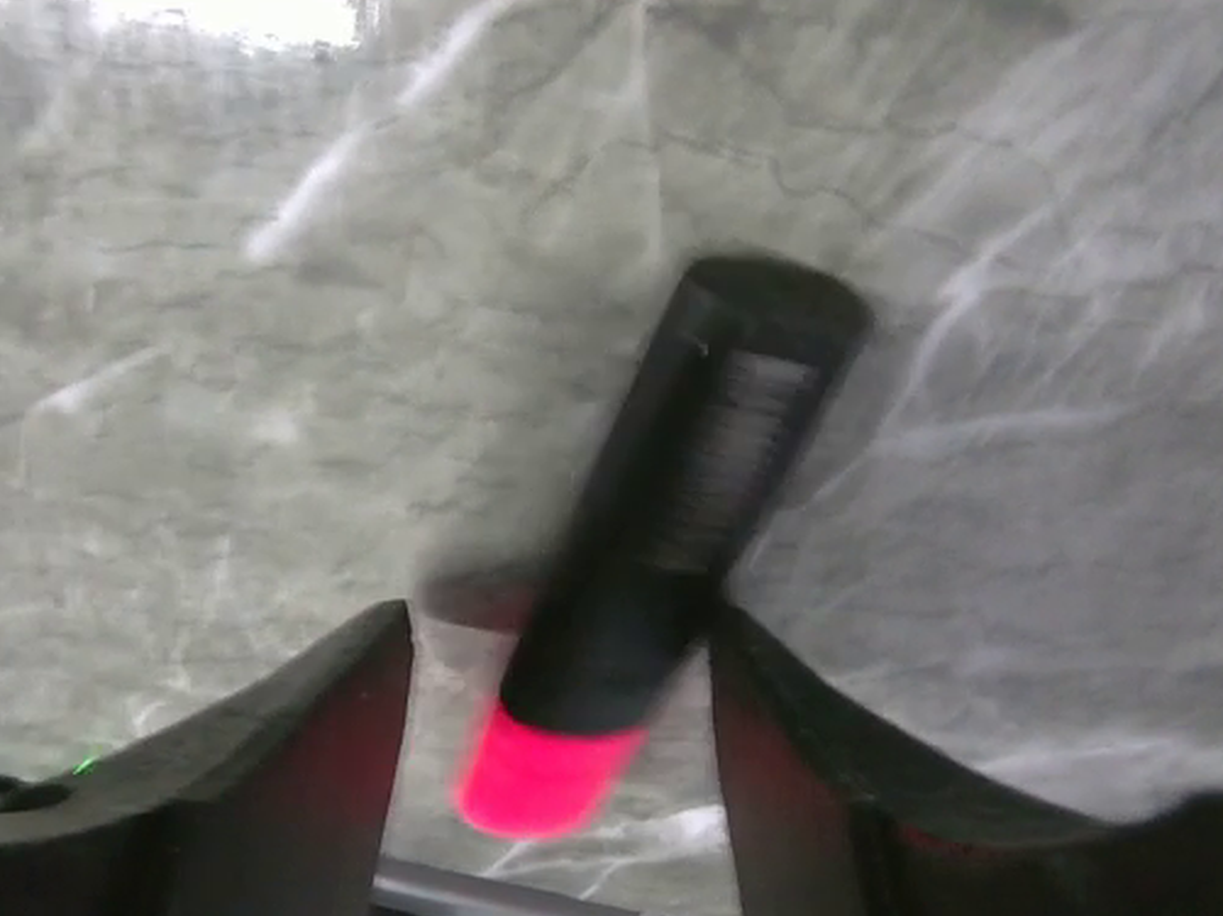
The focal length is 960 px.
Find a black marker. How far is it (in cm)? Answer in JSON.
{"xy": [757, 338], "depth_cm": 10.6}
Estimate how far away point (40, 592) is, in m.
0.166
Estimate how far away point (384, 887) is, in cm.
21.6
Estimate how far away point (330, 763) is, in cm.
10.6
